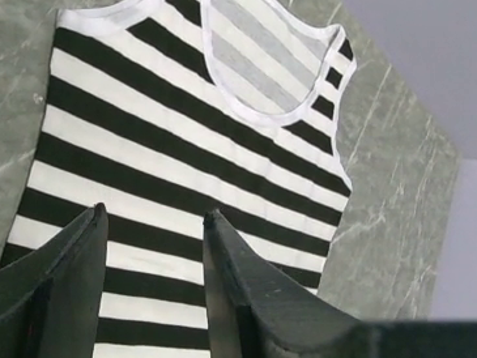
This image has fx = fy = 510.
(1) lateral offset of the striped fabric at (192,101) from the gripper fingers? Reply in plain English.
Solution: Measured sideways from the fingers, the position of the striped fabric is 1.8 centimetres to the right.
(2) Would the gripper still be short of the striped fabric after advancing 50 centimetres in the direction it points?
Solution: no
